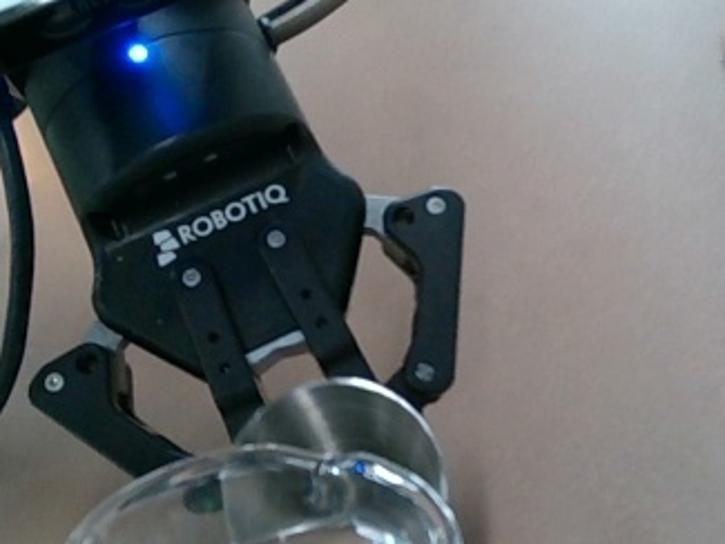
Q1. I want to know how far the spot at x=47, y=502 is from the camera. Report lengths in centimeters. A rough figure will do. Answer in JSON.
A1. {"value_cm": 40}

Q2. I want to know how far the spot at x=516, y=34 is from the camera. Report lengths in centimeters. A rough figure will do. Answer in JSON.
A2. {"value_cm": 54}

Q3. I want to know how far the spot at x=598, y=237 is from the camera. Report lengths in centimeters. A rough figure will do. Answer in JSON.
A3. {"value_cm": 39}

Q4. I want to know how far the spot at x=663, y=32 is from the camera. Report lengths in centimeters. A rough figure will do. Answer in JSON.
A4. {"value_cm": 48}

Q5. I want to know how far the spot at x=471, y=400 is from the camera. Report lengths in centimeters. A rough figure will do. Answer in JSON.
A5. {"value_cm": 35}

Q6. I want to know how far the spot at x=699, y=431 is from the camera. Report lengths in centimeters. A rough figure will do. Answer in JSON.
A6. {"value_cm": 30}

